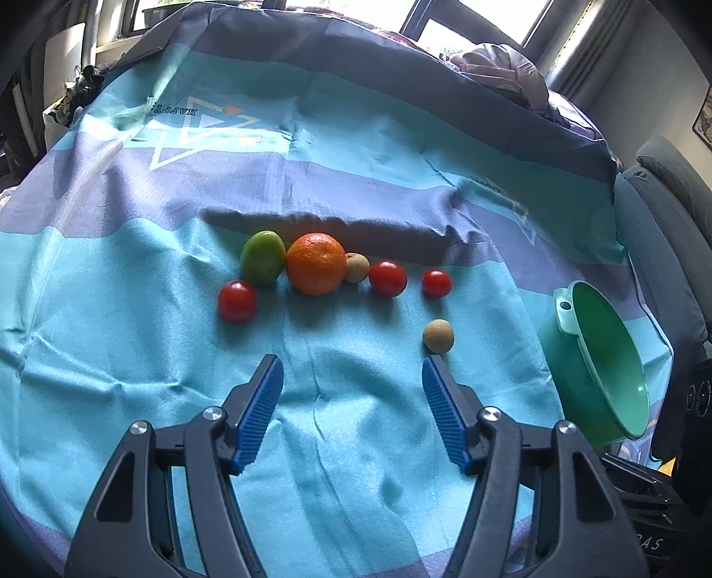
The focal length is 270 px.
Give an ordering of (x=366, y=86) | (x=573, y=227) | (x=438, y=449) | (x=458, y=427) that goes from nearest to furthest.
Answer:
(x=458, y=427)
(x=438, y=449)
(x=366, y=86)
(x=573, y=227)

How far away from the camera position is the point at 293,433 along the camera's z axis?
142 mm

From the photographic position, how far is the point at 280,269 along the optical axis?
0.612 ft

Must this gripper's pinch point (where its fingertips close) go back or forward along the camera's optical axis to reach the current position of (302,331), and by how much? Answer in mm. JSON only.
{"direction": "forward", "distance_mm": 55}

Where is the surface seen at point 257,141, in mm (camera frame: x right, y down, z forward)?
(-130, -197, 304)

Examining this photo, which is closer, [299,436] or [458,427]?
[458,427]

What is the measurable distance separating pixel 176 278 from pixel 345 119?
0.386 m

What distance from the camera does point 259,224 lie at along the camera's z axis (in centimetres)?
19.8

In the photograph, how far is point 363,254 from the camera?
24.1 centimetres

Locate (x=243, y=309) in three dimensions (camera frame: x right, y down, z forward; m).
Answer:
(-0.073, 0.012, 0.166)

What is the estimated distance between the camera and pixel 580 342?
17.0 centimetres

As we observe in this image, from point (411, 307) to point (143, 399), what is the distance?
8.34 inches

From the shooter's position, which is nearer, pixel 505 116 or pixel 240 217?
pixel 240 217

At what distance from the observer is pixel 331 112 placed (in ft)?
1.262

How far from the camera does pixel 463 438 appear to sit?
0.068 m

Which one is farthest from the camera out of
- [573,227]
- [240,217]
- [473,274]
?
[573,227]

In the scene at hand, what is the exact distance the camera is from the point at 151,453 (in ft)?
0.170

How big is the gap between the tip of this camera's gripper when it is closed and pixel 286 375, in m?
0.057

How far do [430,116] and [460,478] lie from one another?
1.922 ft

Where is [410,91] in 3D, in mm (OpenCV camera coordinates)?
(108, -398, 431)

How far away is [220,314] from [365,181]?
9.59 inches

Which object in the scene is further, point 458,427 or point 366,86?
point 366,86

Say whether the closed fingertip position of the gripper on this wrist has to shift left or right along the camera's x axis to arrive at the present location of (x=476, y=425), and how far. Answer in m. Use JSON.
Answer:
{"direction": "right", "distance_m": 0.037}

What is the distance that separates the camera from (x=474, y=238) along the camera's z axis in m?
0.279

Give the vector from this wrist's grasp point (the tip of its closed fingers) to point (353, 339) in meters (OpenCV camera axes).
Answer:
(-0.002, 0.000, 0.063)

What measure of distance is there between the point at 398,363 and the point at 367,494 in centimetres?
9.9

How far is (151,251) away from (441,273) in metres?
0.237
